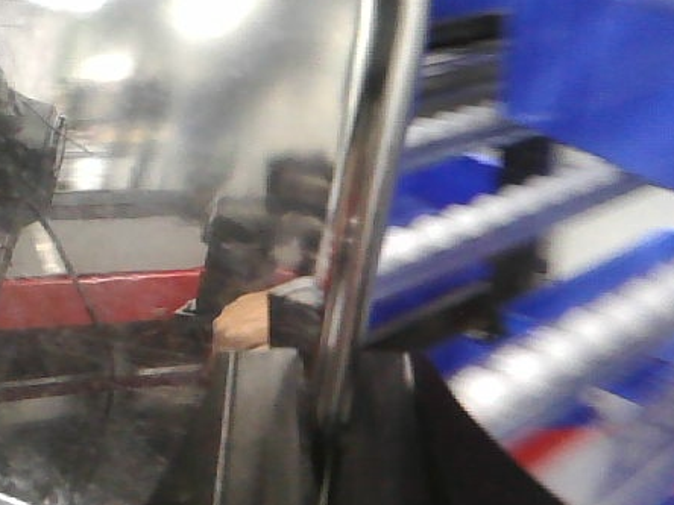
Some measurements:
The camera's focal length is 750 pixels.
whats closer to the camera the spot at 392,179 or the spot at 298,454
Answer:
The spot at 298,454
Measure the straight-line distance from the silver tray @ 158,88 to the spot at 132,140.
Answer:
0.011 meters
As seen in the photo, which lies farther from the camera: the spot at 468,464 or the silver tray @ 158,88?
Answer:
The silver tray @ 158,88
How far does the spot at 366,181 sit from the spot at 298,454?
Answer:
0.044 meters
